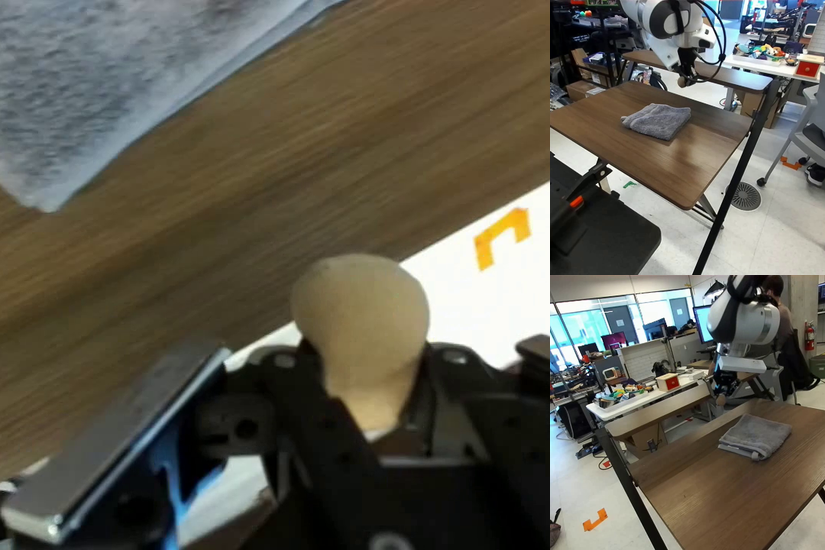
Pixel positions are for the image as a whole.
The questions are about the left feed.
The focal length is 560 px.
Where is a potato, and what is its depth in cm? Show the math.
Position in the image: (359, 305)
Opposite edges: (323, 361), (429, 310)
Span in pixels = sqrt((429 - 323)^2 + (361 - 310)^2) = 118 px
Physical span: about 3.2 cm
Depth = focal length * physical span / span in pixels = 560 * 3.2 / 118 = 15.2 cm
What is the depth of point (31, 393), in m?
0.25
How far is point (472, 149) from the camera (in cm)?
25.7
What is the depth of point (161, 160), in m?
0.21
